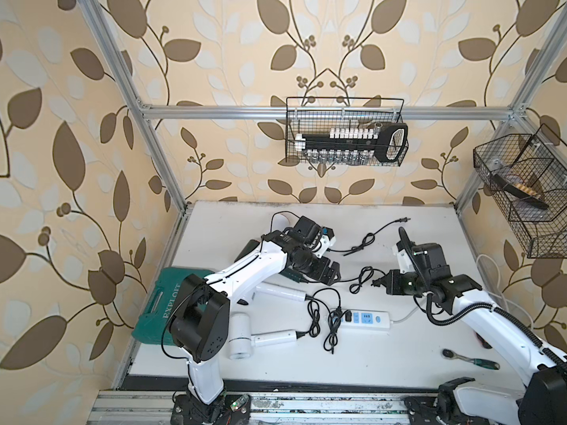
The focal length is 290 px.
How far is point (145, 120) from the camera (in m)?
0.955
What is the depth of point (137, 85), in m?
0.897
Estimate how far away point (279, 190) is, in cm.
121.2
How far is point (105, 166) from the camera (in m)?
0.814
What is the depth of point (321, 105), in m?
0.938
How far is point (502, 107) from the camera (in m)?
0.923
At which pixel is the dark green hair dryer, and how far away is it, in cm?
(293, 274), 97.8 cm
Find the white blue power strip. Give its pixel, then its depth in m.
(368, 319), 0.887 m
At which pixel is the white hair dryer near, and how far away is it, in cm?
(241, 342), 82.2 cm
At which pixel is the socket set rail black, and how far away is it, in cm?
(387, 141), 85.1 cm
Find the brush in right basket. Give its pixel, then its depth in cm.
(520, 190), 75.4 cm
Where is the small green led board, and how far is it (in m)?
(239, 402), 0.758 m
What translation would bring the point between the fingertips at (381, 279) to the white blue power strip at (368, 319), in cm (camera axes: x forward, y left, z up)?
3.2, 3.0, -12.7
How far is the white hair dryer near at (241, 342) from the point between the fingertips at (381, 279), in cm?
44.1
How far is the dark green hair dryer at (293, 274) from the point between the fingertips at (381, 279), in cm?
28.9
